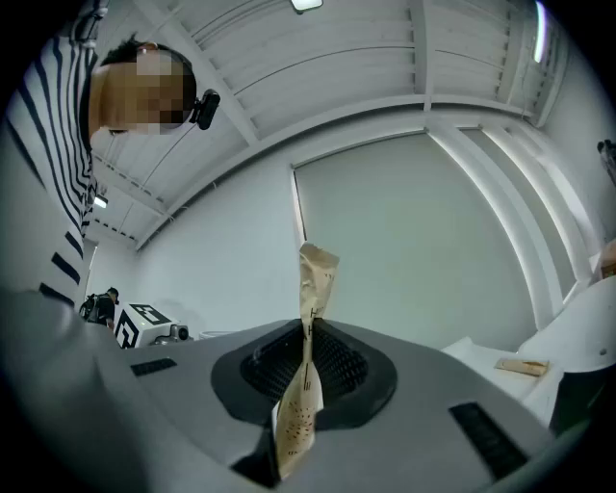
Operator: how far away is the spot at x=211, y=217 from the camera in this shot
(in mm) Tell me briefly.
Robot: 1294 mm.
Operator: Taking 2000 mm as the threshold, is the spot at x=211, y=126 beyond it from the camera? True or false?
Robot: false
Operator: Looking at this photo, what's the depth of the spot at x=295, y=239 (mm)? Tell me briefly.
Robot: Roughly 865 mm from the viewpoint.
Operator: distance camera the spot at x=264, y=315
(in mm) Tell me briefly.
Robot: Depth: 731 mm.
Operator: What's the distance from my viewpoint to the spot at x=215, y=296 (mm)? Tell me briefly.
Robot: Estimated at 898 mm.
Operator: How far is the spot at x=228, y=201 from where the picture was taken (mm)? Tell me briefly.
Robot: Looks like 1276 mm.
Operator: How far is the spot at x=385, y=279 from me, looking through this camera (mm)? Tell me briefly.
Robot: The camera is 754 mm from the spot at x=385, y=279.
